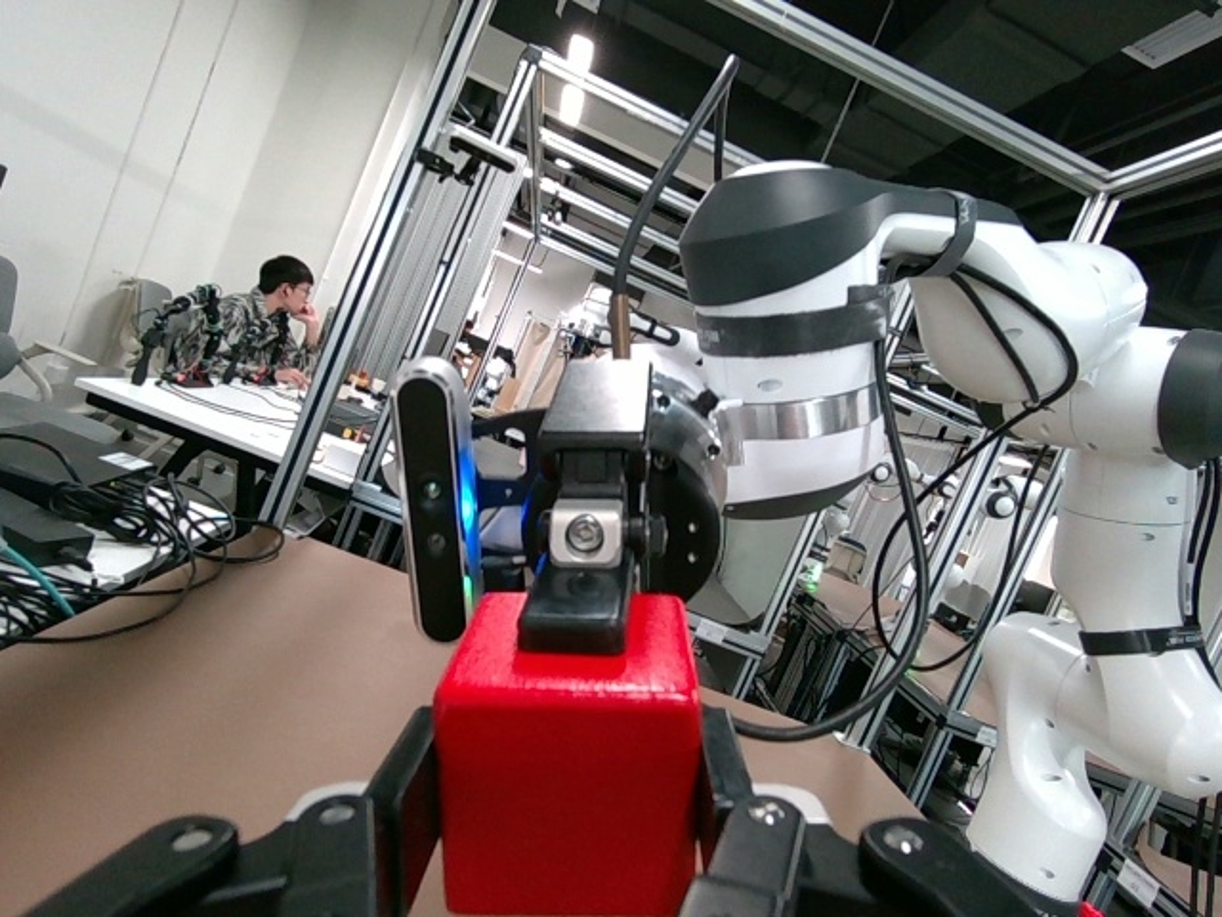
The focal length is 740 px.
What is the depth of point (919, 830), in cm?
10.6
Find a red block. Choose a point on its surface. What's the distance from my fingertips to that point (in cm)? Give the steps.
Where the fingertips would meet: at (570, 746), depth ≈ 16.4 cm
Red block: at (566, 753), depth ≈ 13.3 cm
Forward = object depth − fingertip depth = 13.3 − 16.4 = -3.1 cm
Right of the fingertips ≈ 0.1 cm
Down from the fingertips ≈ -1.1 cm
Total distance = √(forward² + right² + down²) = √((-3.1)² + 0.1² + (-1.1)²) = 3.3 cm
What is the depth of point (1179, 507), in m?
0.61
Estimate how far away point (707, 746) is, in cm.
14.0
